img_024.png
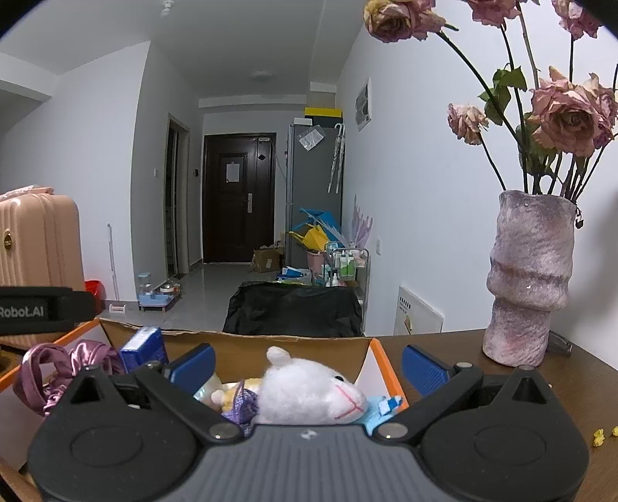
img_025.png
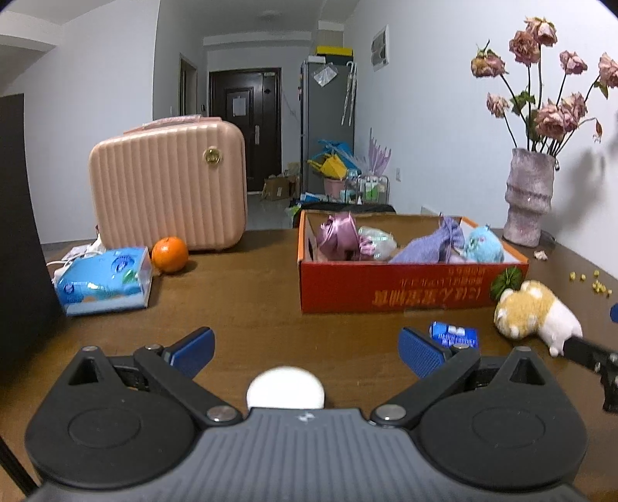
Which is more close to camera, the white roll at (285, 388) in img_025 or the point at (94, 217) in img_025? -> white roll at (285, 388) in img_025
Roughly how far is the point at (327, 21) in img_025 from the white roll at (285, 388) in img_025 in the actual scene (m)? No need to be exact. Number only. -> 4.1
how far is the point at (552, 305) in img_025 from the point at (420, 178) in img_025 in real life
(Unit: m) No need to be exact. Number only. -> 1.5
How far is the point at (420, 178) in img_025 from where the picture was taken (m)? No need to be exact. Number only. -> 1.6
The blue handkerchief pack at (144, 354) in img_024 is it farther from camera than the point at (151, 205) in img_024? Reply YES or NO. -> NO
